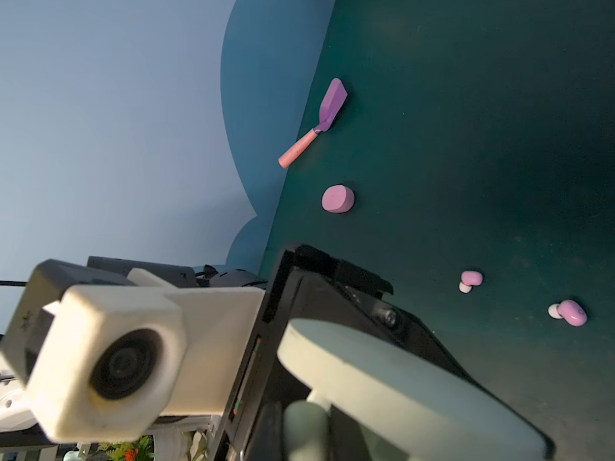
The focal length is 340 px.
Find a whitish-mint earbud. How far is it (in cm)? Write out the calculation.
Pixel: (307, 439)
Edges: (283, 440), (327, 440)
Size in the image = 327 - 283 = 44 px
Physical size: about 1.0 cm
Distance = focal length * physical size / size in the image = 340 * 1.0 / 44 = 7.7 cm
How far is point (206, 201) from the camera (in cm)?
73.8
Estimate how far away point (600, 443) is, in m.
0.277
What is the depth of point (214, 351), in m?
0.130
